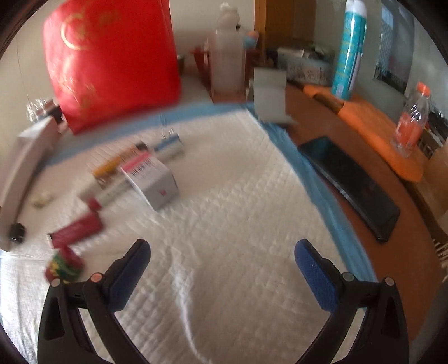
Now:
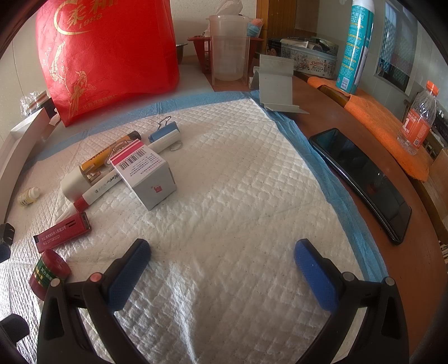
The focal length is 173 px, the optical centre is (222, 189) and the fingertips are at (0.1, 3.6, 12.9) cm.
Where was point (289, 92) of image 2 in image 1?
[282, 103]
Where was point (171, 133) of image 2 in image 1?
[174, 144]
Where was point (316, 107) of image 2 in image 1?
[310, 115]
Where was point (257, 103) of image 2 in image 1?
[252, 115]
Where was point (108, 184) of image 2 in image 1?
[119, 188]
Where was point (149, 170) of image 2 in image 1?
[155, 176]
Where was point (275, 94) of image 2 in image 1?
[268, 106]
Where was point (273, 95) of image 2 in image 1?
[266, 107]
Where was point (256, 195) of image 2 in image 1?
[246, 198]
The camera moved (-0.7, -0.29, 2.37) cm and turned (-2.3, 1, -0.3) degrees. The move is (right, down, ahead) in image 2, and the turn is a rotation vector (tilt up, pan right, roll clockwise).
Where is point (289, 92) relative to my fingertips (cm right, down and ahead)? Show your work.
Same point in image 1: (282, 103)
Lens distortion: too large to triangulate
Estimated depth ≈ 22.5 cm
Right of the camera ≈ 10.4 cm
Down from the camera ≈ -15.2 cm
Offset = (right, down, depth) - fingertips = (10.4, -15.2, 22.5) - (0.1, 3.6, 12.9) = (10.3, -18.8, 9.6) cm
Is that point where the fingertips would close? no
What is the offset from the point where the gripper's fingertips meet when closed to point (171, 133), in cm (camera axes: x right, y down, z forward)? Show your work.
Same point in image 1: (174, 144)
Lens distortion: small
With the camera's turn undone = (174, 144) rotated by (2.3, -1, 0.3) degrees = (170, 136)
Shift in y = 136 - 133 = 3 px, too small to triangulate
Estimated depth ≈ 17.0 cm
Right of the camera ≈ -5.4 cm
Down from the camera ≈ -5.9 cm
Offset = (right, down, depth) - fingertips = (-5.4, -5.9, 17.0) - (0.1, 3.6, 12.9) = (-5.5, -9.5, 4.1) cm
Is that point where the fingertips would close? no
